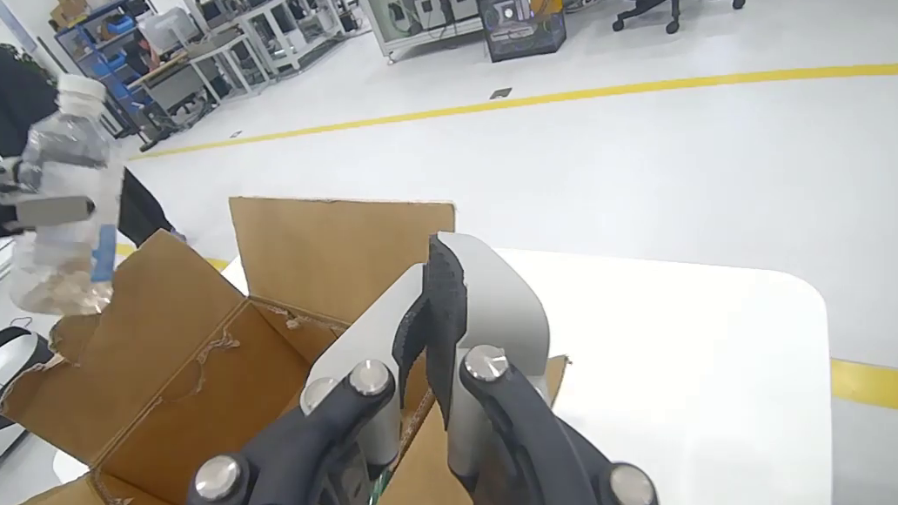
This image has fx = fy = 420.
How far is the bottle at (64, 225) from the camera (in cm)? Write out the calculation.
Actual span ≈ 18.4 cm
Edges: (57, 313), (78, 76)
Apparent span = √((78 - 57)² + (313 - 76)²) = 238 px
Distance = focal length × actual span / apparent span = 420 × 18.4 / 238 = 32.5 cm
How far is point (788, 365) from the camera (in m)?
0.375
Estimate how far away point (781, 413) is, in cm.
35.1
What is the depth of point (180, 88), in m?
4.829
